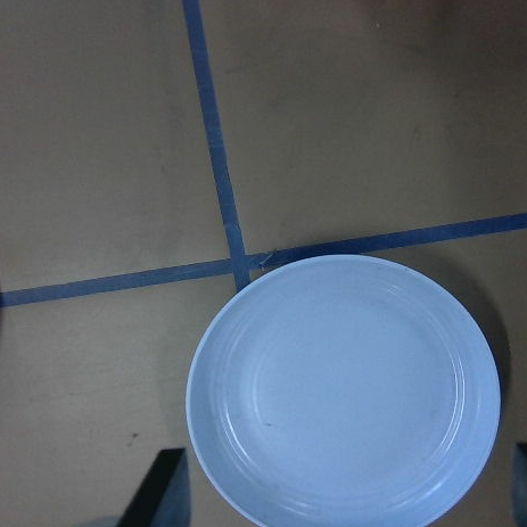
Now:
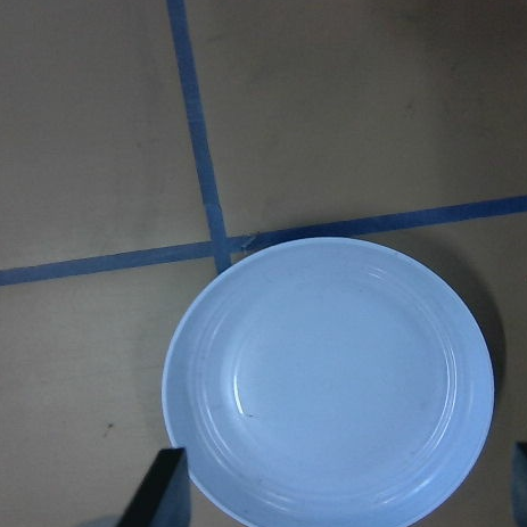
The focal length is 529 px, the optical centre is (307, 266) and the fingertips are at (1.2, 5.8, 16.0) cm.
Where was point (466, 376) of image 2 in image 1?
[474, 385]
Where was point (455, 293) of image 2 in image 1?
[462, 306]
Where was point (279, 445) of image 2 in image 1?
[296, 453]
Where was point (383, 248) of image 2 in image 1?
[393, 264]
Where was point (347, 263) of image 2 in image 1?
[359, 279]
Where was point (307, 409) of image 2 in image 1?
[323, 418]
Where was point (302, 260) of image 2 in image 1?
[316, 276]
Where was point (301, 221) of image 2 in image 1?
[315, 239]
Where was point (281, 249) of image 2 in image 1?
[297, 267]
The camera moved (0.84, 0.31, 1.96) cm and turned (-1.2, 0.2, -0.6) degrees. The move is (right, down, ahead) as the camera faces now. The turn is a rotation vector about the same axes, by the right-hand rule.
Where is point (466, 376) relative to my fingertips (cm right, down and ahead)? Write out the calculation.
Same point in image 1: (474, 385)
Lens distortion: small
Without the rotation = (474, 385) rotated by (1.2, -0.2, 0.6) degrees = (470, 375)
Parallax in x = 470 − 466 = 4 px, too small to triangulate
Estimated depth ≈ 32.8 cm
Right of the camera = (x − centre x) × depth ÷ focal length = (466 − 307) × 32.8 ÷ 529 = 9.9 cm
Down from the camera = (y − centre y) × depth ÷ focal length = (376 − 266) × 32.8 ÷ 529 = 6.8 cm
Offset = (right, down, depth) − fingertips = (9.9, 6.8, 32.8) − (1.2, 5.8, 16.0) = (8.7, 1.0, 16.8) cm
Between the fingers? no
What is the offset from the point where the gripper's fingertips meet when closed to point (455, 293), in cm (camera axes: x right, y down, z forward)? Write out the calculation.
Same point in image 1: (462, 306)
Lens distortion: small
Without the rotation = (462, 306) rotated by (1.2, -0.2, 0.6) degrees = (459, 296)
Parallax in x = 459 − 455 = 4 px, too small to triangulate
Estimated depth ≈ 30.4 cm
Right of the camera = (x − centre x) × depth ÷ focal length = (455 − 307) × 30.4 ÷ 529 = 8.5 cm
Down from the camera = (y − centre y) × depth ÷ focal length = (293 − 266) × 30.4 ÷ 529 = 1.6 cm
Offset = (right, down, depth) − fingertips = (8.5, 1.6, 30.4) − (1.2, 5.8, 16.0) = (7.3, -4.2, 14.4) cm
Between the fingers? no
